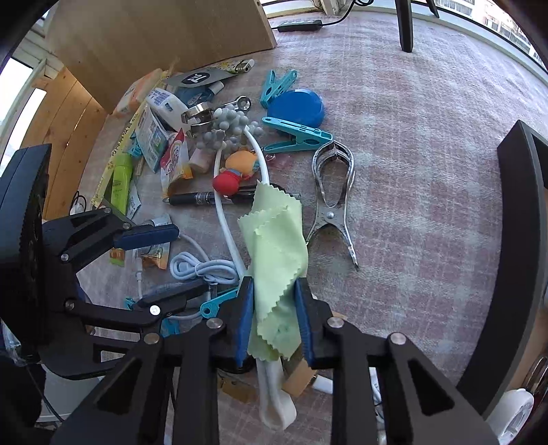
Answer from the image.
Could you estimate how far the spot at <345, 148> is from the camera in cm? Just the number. 12.2
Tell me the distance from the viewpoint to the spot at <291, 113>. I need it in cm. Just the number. 15.4
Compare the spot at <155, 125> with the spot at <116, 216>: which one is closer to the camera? spot at <116, 216>
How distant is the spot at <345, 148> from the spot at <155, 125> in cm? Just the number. 22.0
